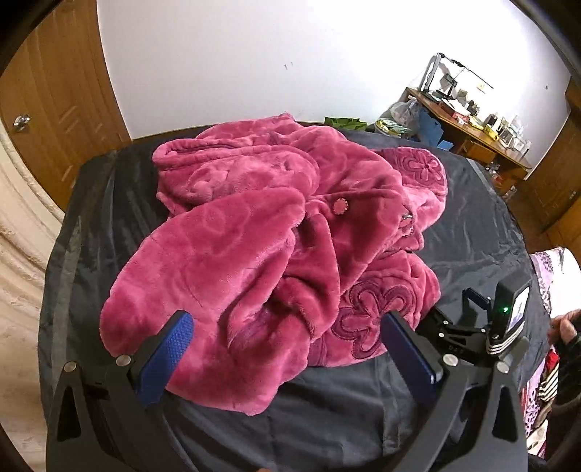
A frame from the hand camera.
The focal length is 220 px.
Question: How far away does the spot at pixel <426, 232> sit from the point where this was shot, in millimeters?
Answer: 276 mm or so.

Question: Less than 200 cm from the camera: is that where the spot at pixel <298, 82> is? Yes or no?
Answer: yes

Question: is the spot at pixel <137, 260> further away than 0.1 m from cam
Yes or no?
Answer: yes

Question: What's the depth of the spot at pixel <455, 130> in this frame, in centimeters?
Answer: That's 110.1 cm.

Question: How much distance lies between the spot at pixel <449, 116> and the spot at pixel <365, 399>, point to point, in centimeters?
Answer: Best guess: 165.1 cm.

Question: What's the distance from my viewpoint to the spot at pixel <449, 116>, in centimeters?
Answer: 101.7 cm, roughly.

